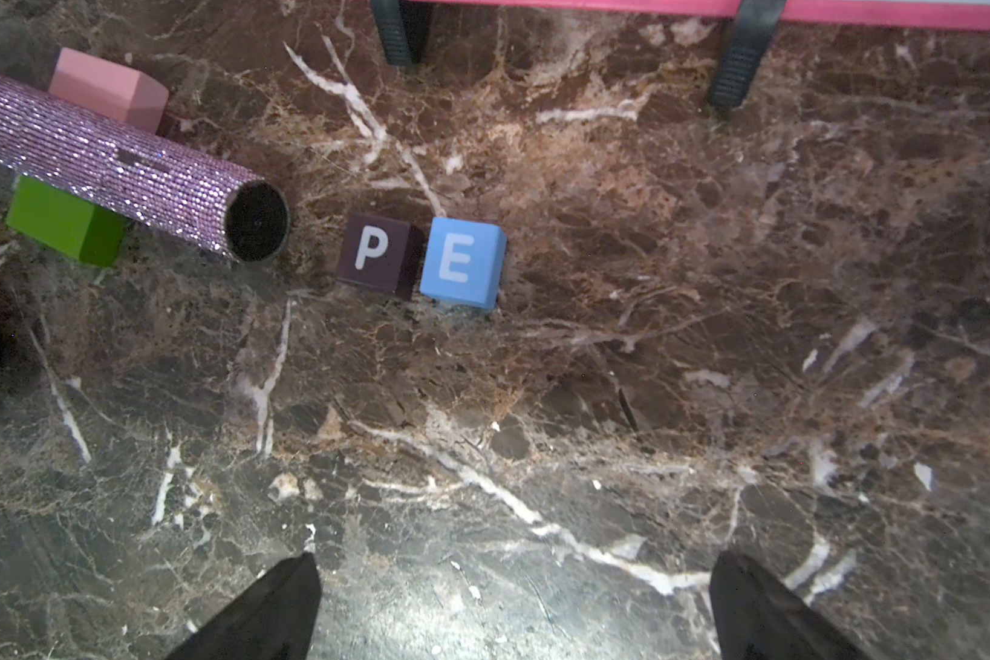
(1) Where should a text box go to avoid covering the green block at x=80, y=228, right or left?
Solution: right
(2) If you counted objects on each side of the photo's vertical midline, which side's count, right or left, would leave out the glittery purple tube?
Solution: right
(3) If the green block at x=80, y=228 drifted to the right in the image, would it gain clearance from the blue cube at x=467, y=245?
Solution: no
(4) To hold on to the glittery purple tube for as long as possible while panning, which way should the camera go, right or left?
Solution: left
